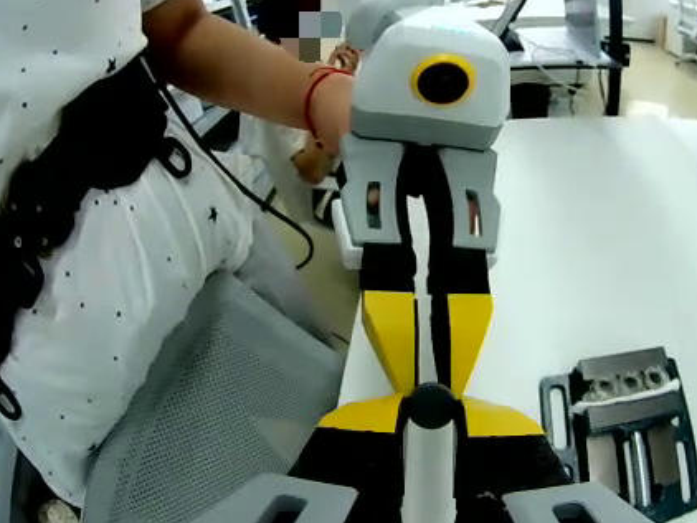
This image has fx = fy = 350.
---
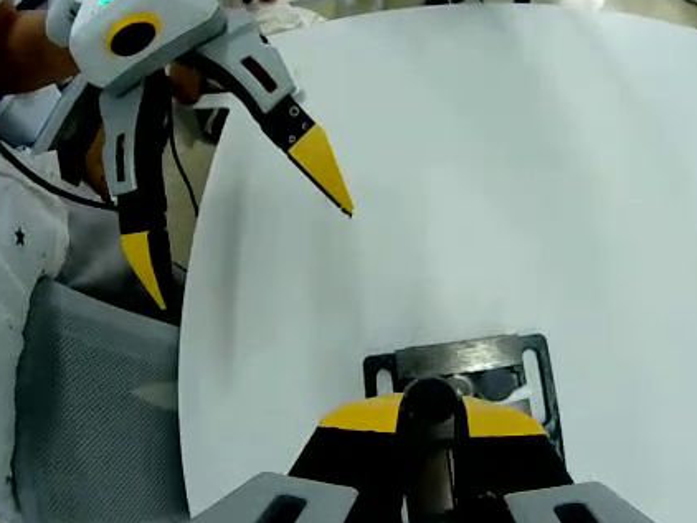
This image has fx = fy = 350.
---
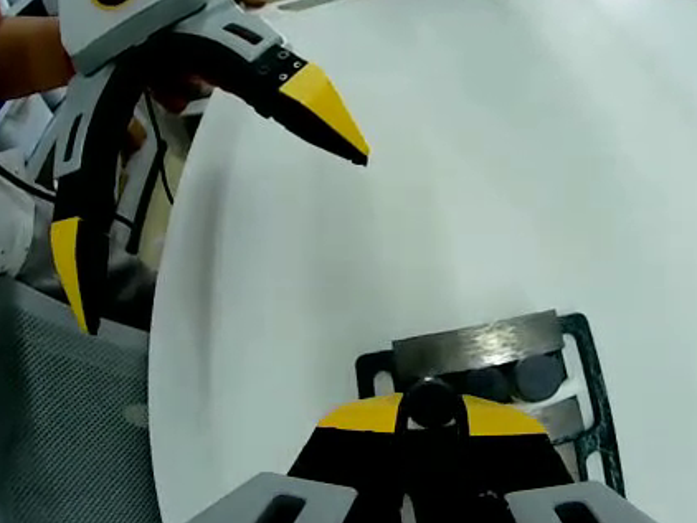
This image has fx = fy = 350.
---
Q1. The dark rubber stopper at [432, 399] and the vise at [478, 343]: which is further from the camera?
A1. vise

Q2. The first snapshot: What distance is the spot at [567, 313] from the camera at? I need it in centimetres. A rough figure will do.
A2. 30

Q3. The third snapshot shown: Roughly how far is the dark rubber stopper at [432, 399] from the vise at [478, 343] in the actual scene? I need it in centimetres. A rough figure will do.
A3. 4

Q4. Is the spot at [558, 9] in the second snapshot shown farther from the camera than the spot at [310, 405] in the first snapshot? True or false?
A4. True

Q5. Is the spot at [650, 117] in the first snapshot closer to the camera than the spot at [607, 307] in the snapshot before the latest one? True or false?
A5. False

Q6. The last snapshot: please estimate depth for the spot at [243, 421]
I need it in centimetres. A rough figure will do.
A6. 21

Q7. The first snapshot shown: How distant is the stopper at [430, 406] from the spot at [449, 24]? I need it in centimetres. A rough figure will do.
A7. 16

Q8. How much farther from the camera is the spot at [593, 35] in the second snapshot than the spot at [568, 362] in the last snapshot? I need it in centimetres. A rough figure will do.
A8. 18

